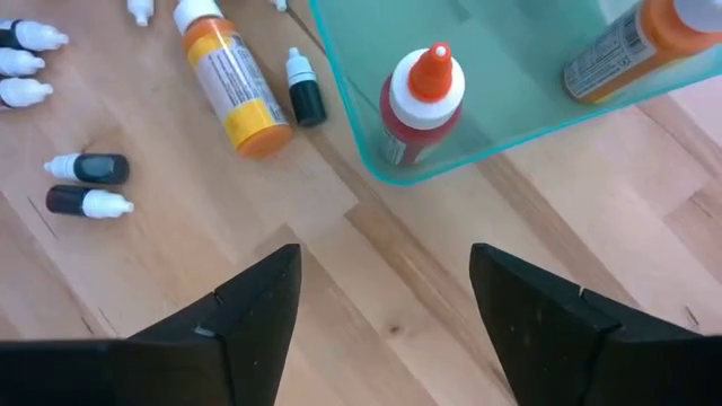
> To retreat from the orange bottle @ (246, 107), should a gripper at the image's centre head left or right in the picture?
right
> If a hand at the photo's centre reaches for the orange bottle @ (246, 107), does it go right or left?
left
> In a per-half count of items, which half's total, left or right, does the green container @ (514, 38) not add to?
left
